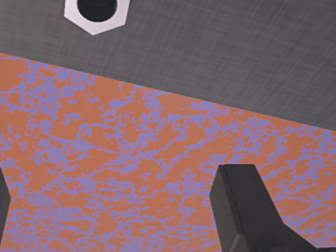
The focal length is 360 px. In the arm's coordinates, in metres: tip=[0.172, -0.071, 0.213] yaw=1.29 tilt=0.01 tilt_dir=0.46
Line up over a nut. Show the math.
Nut: at (90, 13)
Spot straight below the gripper: (107, 1)
Gap right in the picture ≈ -0.010 m
Gap up in the picture ≈ -0.002 m
Picture right, in the arm's axes = (cos(yaw), sin(yaw)) = (cos(1.29), sin(1.29)) = (0.277, 0.961)
Picture up, in the arm's axes = (-sin(yaw), cos(yaw)) = (-0.961, 0.277)
Move = gap right × picture right + gap up × picture up = -0.010 × (0.277, 0.961) + (-0.002) × (-0.961, 0.277) = (-0.001, -0.010) m
Goal = tip + move = (0.172, -0.071) + (-0.001, -0.010) = (0.171, -0.081) m
Length of the move = √((-0.001)² + (-0.010)²) = 0.010 m
Lined up already (within 0.02 m)? 0.010 < 0.02, so yes
